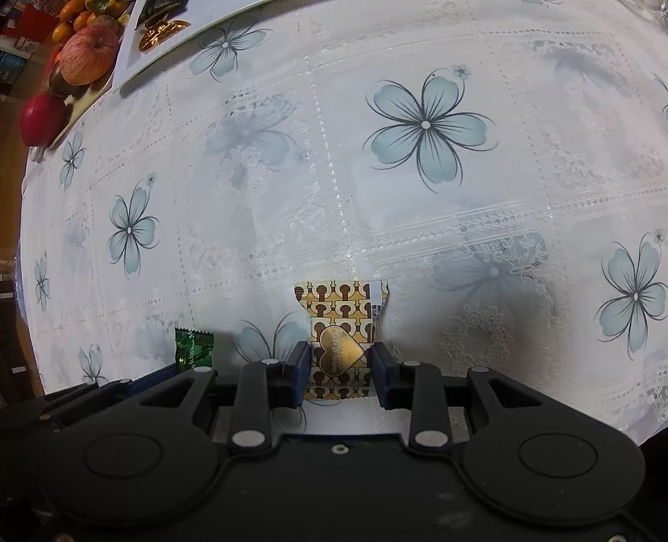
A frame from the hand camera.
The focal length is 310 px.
depth from camera for the green candy at pixel column 193, row 348
(in mm)

162 mm

The white tray at pixel column 167, row 46 nearer to the lens than the spot at column 461, row 103?

no

Give me the range from the camera to the spot at column 443, row 49. (in mm)

166 mm

